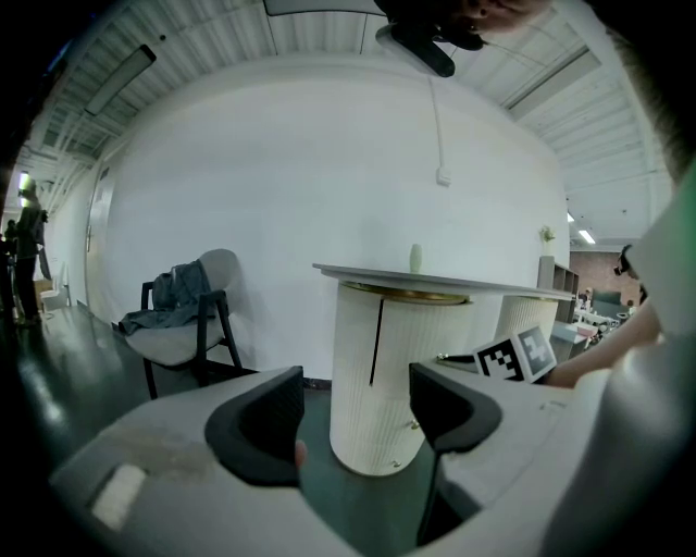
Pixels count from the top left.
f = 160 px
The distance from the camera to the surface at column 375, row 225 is 80.1 centimetres.
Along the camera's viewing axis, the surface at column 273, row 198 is 74.8 centimetres out.
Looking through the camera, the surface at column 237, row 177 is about 71.5 centimetres away.
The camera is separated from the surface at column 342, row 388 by 45.0 centimetres.
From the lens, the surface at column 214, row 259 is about 72.6 centimetres away.
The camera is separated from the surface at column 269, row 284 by 79.7 centimetres.
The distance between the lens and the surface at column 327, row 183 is 75.8 centimetres.
